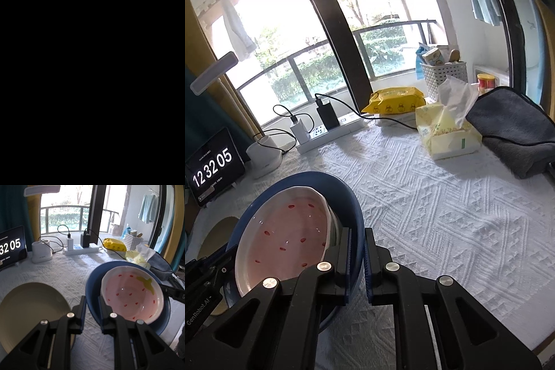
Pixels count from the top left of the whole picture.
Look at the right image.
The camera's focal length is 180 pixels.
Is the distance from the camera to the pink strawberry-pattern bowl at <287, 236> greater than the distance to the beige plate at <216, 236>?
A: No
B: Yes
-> A
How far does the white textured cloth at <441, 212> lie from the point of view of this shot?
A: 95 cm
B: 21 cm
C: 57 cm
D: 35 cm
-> B
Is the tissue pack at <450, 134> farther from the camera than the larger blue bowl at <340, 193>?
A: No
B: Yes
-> B
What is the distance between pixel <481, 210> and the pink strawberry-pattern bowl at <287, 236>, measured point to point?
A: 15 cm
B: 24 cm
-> B
